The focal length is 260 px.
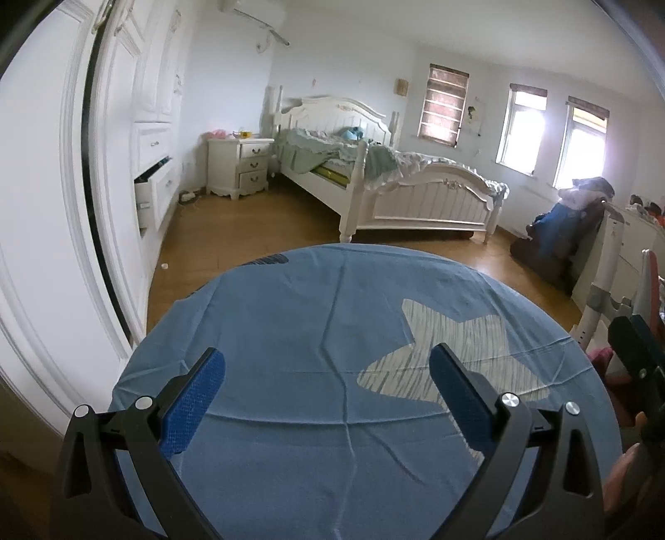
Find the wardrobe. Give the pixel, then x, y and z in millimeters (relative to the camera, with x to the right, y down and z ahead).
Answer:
(125, 166), at (-647, -354, 573)

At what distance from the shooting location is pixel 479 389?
0.071 meters

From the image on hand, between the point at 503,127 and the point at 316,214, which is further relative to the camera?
the point at 503,127

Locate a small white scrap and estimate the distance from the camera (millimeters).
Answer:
[165, 266], 1234 millimeters

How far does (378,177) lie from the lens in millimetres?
1426

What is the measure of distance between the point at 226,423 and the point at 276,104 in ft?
11.236

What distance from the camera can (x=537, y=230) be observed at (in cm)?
200.9

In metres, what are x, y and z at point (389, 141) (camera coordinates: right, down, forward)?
(0.978, -2.127, 3.549)

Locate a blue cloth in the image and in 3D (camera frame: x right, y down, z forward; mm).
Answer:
(291, 332), at (-34, 53, 237)

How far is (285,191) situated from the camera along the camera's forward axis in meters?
2.700

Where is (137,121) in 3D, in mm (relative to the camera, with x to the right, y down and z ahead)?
(-710, -584, 622)

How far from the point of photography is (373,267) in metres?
0.353

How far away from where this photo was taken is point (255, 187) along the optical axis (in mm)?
2507

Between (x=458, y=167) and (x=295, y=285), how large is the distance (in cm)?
194.2

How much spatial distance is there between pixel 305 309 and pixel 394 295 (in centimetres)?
11.7

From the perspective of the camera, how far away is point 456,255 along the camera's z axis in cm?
197.9

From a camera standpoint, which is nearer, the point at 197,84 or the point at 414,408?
the point at 414,408

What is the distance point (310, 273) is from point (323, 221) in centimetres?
183.6

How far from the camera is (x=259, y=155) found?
2363mm

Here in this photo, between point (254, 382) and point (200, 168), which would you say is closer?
point (254, 382)
